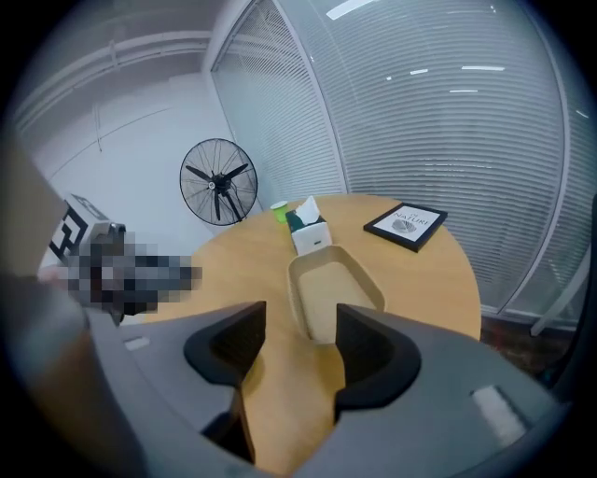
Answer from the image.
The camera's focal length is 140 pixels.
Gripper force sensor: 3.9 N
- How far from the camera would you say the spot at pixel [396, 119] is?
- 16.4 inches.
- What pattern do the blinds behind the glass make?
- They make a pattern of thin, closely spaced horizontal lines.
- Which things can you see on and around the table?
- I can see a tan basket, a tissue box, a green cup and a black-framed picture on a round wooden table, with a black fan behind it.
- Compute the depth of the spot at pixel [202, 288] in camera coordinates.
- 13.2 inches.
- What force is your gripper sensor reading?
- 3.9 N
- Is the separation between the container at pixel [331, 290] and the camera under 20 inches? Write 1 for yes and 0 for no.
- 1
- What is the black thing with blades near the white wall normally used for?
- Moving air to cool people
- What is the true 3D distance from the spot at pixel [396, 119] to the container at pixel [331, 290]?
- 27.4 inches.
